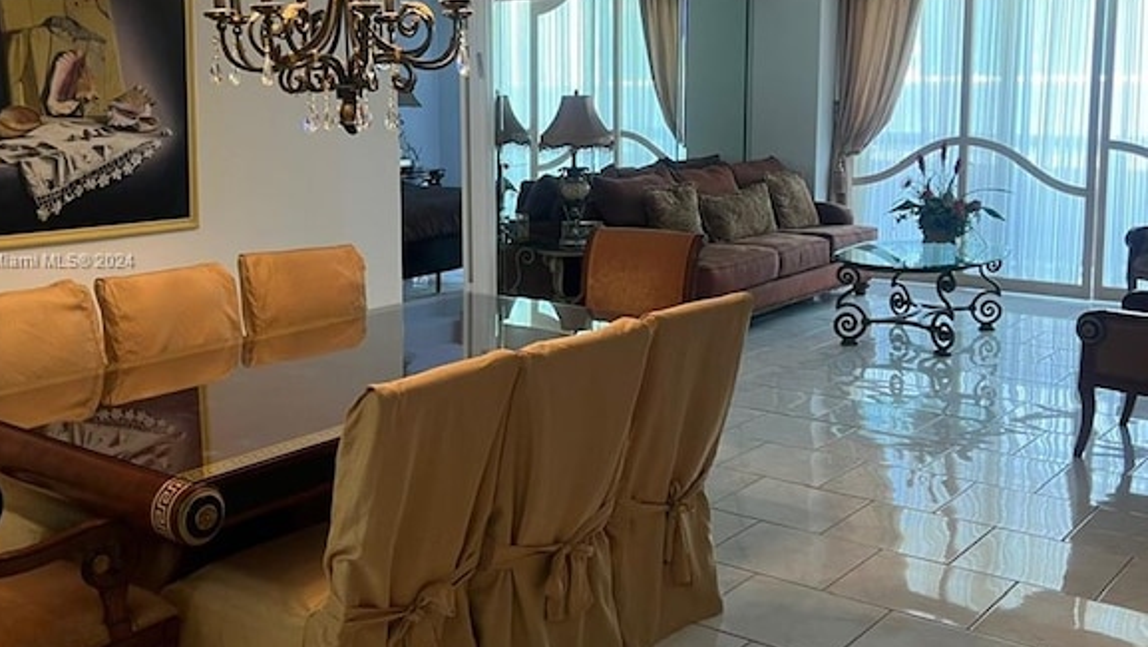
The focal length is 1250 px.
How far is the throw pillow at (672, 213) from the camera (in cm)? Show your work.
Opposite edges: (648, 210), (699, 210)
True span ≈ 31.7 cm
Span in the image = 699 - 648 = 51 px
Depth = focal length × true span / span in the image = 1250 × 31.7 / 51 = 777.0 cm
